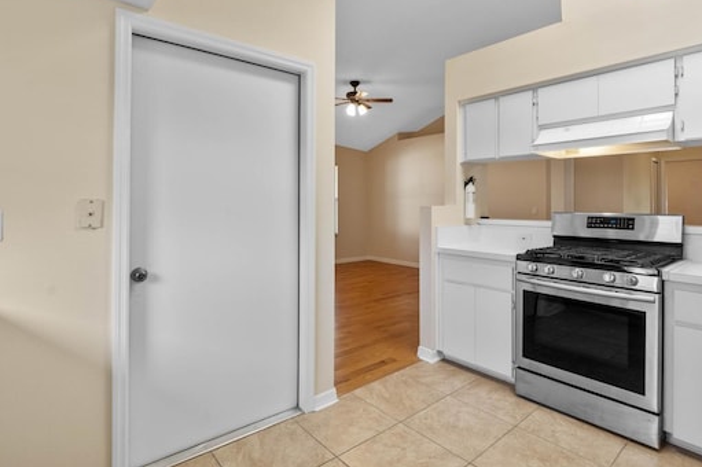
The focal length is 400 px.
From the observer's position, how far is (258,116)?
7.23 feet

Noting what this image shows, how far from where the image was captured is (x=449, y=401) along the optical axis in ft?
8.40

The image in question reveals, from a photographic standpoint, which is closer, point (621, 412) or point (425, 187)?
point (621, 412)

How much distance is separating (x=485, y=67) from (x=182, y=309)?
2659 mm

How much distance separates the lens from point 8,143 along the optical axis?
5.02 ft

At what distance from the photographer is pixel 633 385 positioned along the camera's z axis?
2.08 m

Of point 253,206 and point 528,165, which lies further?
point 528,165

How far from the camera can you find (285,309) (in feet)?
7.86

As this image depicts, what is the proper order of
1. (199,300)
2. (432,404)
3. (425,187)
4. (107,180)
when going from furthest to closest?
(425,187), (432,404), (199,300), (107,180)

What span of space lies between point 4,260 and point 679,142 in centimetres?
328

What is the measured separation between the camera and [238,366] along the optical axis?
223cm

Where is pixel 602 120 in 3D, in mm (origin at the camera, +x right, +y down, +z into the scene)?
(1605, -726, 2479)

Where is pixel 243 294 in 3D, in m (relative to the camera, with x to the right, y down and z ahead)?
(-0.58, 0.33, 2.22)

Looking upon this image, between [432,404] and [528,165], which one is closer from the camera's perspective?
[432,404]

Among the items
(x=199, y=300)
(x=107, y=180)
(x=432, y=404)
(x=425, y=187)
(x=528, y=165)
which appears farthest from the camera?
(x=425, y=187)

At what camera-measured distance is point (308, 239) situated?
93.0 inches

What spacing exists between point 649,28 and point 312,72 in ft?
6.41

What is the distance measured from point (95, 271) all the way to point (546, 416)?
248 cm

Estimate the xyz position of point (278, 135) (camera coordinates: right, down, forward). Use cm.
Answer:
(-42, -57, 229)

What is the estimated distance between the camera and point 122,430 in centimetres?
182

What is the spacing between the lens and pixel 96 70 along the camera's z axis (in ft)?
5.47

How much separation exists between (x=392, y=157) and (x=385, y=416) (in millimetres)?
6683

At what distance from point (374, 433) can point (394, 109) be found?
5865mm
